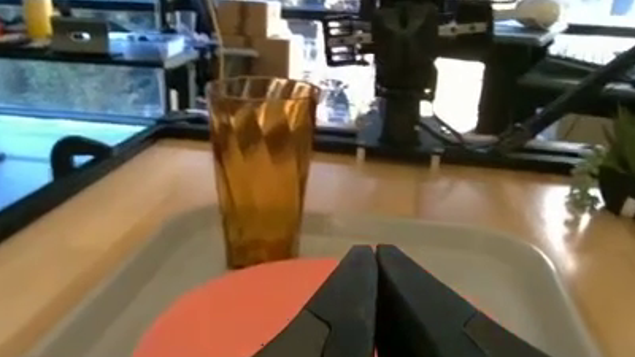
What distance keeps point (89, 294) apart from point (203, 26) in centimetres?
227.1

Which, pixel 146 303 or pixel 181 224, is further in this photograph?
pixel 181 224

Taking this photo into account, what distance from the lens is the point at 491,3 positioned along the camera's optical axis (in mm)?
540

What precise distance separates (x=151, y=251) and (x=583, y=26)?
3.112 metres

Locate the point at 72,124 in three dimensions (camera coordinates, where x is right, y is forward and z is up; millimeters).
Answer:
(-1635, 3416, 359)

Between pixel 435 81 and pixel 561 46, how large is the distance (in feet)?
1.920

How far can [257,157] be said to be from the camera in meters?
0.400

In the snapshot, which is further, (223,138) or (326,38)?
(326,38)

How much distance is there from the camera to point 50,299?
0.402 m

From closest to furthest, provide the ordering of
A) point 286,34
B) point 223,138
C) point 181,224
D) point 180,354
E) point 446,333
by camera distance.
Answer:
point 446,333 → point 180,354 → point 223,138 → point 181,224 → point 286,34

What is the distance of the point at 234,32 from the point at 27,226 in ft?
7.519

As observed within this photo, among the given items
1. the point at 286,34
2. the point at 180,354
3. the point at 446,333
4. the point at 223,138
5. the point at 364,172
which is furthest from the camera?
the point at 286,34

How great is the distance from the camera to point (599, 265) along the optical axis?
0.493 m

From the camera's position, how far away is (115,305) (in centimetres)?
38.8

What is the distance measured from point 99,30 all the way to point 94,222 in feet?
5.247

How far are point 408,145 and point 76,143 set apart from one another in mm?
453

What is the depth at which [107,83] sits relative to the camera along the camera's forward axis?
3.294 m

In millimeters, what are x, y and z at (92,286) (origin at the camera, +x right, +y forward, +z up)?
(-184, 420, -89)

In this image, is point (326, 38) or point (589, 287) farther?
point (326, 38)

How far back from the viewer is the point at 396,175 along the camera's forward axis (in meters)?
0.704

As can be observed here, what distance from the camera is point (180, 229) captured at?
1.651 feet

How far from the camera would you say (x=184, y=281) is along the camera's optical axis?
43.3 cm

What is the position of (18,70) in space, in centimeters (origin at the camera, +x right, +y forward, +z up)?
(-193.6, 330.5, 69.8)
